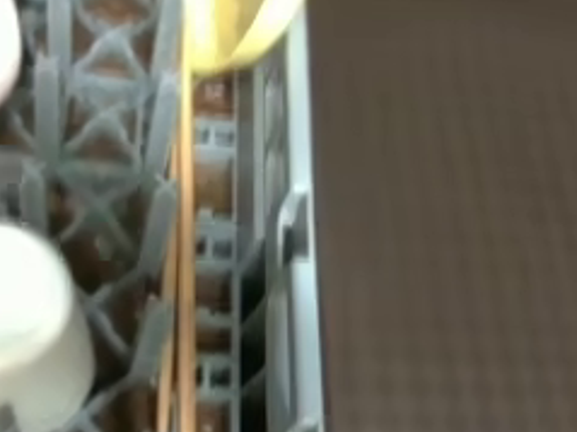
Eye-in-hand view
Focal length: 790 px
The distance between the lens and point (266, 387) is 12.9 inches.
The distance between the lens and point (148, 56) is 17.5 inches.
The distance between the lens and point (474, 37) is 20.8 inches.
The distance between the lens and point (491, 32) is 21.1 inches.
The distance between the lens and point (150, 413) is 13.7 inches.
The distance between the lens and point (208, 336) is 14.7 inches.
